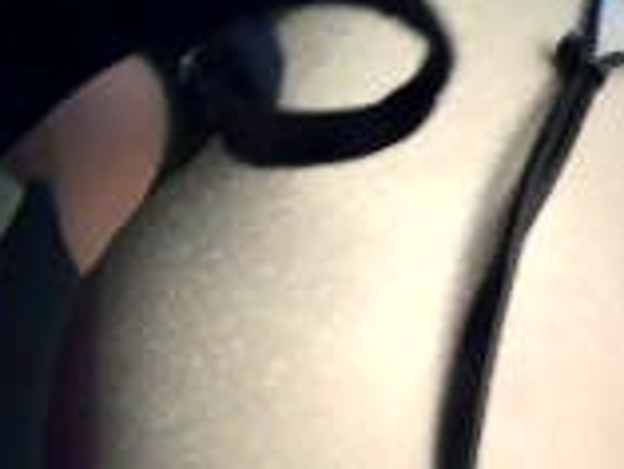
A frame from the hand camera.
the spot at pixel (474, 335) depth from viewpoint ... 6.4 centimetres
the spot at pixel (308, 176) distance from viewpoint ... 6.5 centimetres
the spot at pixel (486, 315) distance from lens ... 6.3 centimetres
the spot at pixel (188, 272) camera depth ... 6.3 centimetres
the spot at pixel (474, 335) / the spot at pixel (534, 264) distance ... 2.6 centimetres
